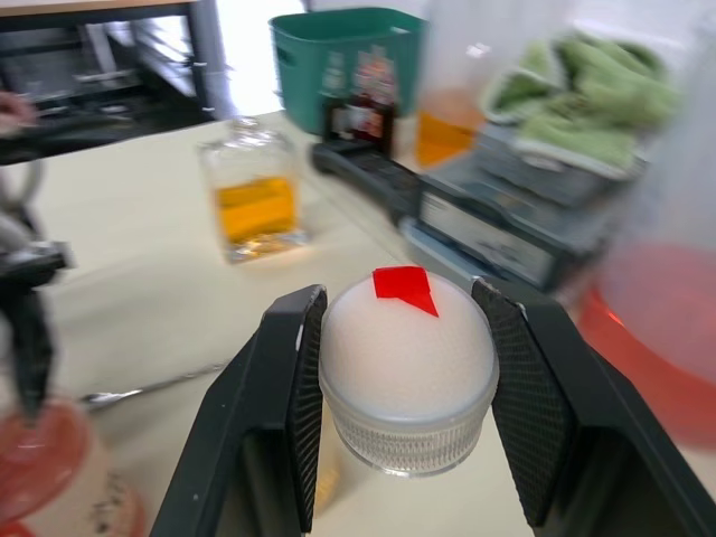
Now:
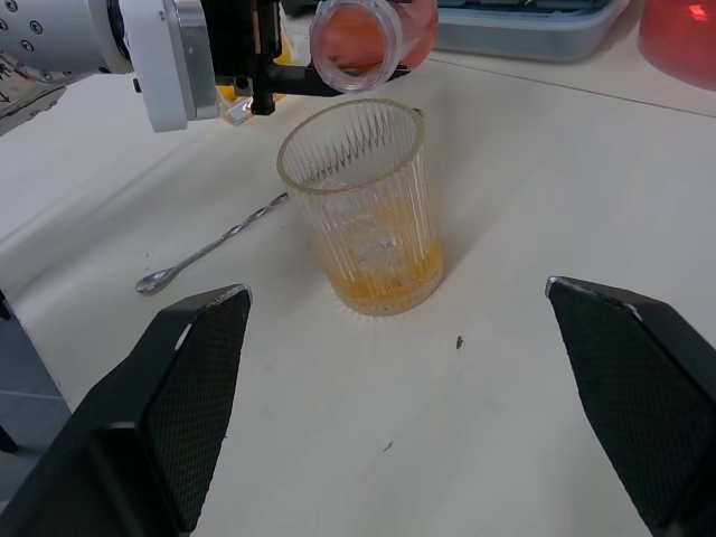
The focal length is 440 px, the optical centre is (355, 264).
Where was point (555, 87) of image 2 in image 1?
hidden
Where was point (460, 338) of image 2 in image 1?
out of view
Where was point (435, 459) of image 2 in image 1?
out of view
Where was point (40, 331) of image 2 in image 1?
out of view
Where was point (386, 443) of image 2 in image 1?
out of view
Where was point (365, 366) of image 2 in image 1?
out of view
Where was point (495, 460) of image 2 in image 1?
out of view
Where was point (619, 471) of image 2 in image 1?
on the gripper
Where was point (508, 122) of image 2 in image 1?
hidden
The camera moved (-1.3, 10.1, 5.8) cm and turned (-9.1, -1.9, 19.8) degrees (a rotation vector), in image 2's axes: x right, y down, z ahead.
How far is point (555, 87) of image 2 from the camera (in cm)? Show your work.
In image 1: hidden, so can't triangulate
Estimated depth ≈ 33.0 cm
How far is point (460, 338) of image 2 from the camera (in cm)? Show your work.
In image 1: out of view, so can't triangulate
Estimated depth ≈ 22.2 cm
